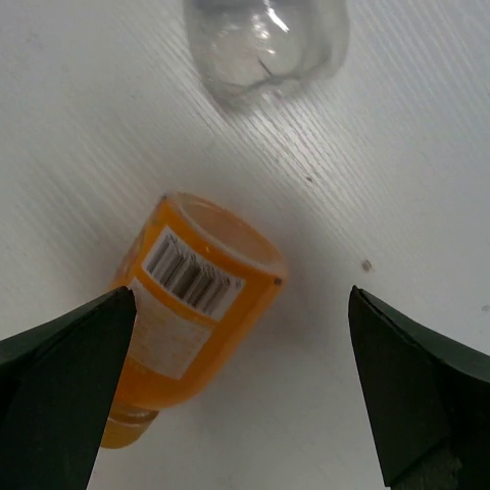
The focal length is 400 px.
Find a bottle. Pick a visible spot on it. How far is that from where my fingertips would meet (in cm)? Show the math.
Where the fingertips would meet: at (240, 295), depth ~ 14.9 cm
Bottle: at (255, 48), depth ~ 18.8 cm
Ahead = object depth - fingertip depth = 18.8 - 14.9 = 3.9 cm
Right of the fingertips ~ 0.5 cm
Down from the fingertips ~ -11.2 cm
Distance = sqrt(ahead**2 + right**2 + down**2) = sqrt(3.9**2 + 0.5**2 + (-11.2)**2) = 11.9 cm
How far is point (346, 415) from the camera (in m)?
0.235
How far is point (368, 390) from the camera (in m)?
0.126
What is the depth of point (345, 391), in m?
0.231
